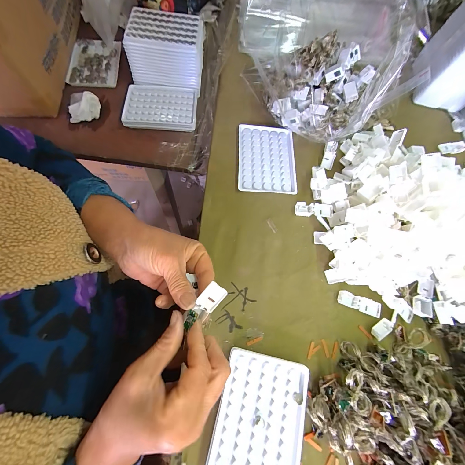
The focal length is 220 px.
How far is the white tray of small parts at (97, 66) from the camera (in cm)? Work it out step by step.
Edge pixels: (69, 64), (119, 64)
Actual size ≈ 10.2 cm
Apparent size = 119 - 69 = 50 px
Distance = focal length × actual size / apparent size = 220 × 10.2 / 50 = 44.9 cm
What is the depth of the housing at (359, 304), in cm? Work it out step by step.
Edge pixels: (337, 295), (381, 311)
Actual size ≈ 6.4 cm
Apparent size = √((381 - 337)² + (311 - 295)²) = 47 px
Distance = focal length × actual size / apparent size = 220 × 6.4 / 47 = 30.0 cm
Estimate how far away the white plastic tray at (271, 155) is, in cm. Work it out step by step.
Edge pixels: (266, 126), (266, 192)
Actual size ≈ 10.9 cm
Apparent size = 192 - 126 = 66 px
Distance = focal length × actual size / apparent size = 220 × 10.9 / 66 = 36.3 cm
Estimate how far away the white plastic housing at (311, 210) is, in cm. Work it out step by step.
Edge pixels: (294, 208), (332, 210)
Actual size ≈ 5.9 cm
Apparent size = √((332 - 294)² + (210 - 208)²) = 38 px
Distance = focal length × actual size / apparent size = 220 × 5.9 / 38 = 34.2 cm
